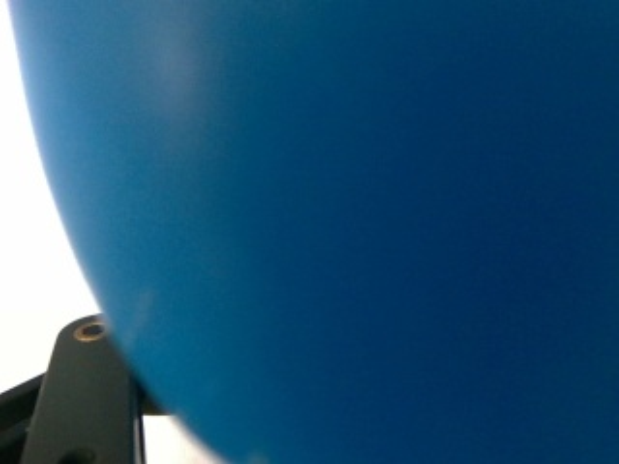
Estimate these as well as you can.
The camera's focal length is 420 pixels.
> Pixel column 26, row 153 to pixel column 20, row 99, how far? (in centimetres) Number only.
5.3
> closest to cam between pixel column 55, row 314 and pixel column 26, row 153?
pixel column 55, row 314
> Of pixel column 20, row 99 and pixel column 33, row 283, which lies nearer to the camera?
pixel column 33, row 283
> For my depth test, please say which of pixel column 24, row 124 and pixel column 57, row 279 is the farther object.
pixel column 24, row 124
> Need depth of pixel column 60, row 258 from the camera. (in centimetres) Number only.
18.4
